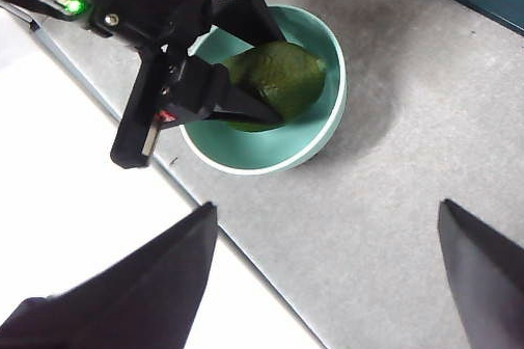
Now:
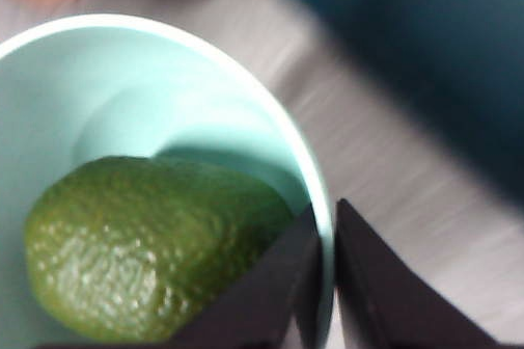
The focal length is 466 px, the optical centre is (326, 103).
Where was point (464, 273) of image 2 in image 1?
[455, 51]
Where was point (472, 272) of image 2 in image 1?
[460, 50]
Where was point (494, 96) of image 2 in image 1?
out of view
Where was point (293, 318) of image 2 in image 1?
on the gripper
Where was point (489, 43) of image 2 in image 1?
out of view
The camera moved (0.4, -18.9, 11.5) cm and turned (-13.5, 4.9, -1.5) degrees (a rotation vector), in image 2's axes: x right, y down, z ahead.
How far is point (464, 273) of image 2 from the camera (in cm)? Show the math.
Same point in image 1: (455, 51)
Lens distortion: small
Corrected for the turn = (455, 51) rotated by (13.5, -4.9, 1.5) degrees = (421, -60)
Disparity in y = -60 - 273 = -333 px
Pixels from centre = -60 - 103 = -163 px
Depth = (focal length * move down - pixels from centre * move ahead) / disparity = (466 * (-18.9) - (-163) * 11.5) / (-333) = (-8807.4 - (-1874.5)) / (-333) = -6932.9 / (-333) = 20.8 cm
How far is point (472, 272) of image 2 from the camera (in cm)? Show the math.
Same point in image 1: (460, 50)
Lens distortion: small
Corrected for the turn = (460, 50) rotated by (13.5, -4.9, 1.5) degrees = (427, -61)
Disparity in y = -61 - 272 = -333 px
Pixels from centre = -61 - 103 = -164 px
Depth = (focal length * move down - pixels from centre * move ahead) / disparity = (466 * (-18.9) - (-164) * 11.5) / (-333) = (-8807.4 - (-1886)) / (-333) = -6921.4 / (-333) = 20.8 cm
